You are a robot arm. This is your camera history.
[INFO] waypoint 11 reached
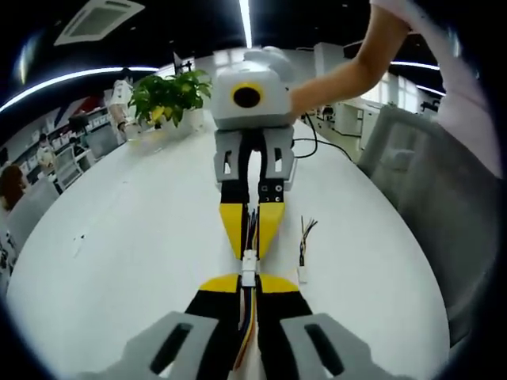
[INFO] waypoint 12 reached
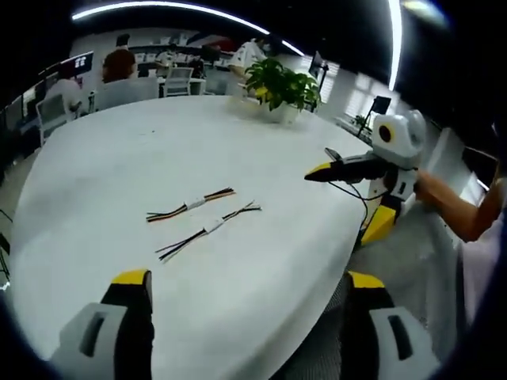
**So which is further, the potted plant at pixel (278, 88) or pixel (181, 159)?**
potted plant at pixel (278, 88)

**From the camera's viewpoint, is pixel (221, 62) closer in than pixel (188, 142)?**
No.

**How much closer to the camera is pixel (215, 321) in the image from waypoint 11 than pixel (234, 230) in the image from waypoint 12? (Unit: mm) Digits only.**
188

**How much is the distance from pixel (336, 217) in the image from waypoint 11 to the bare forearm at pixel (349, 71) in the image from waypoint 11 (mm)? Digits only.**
293

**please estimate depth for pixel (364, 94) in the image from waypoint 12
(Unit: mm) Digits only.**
3548

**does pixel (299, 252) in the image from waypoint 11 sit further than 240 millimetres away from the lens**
No.

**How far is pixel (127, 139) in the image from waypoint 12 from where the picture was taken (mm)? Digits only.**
363

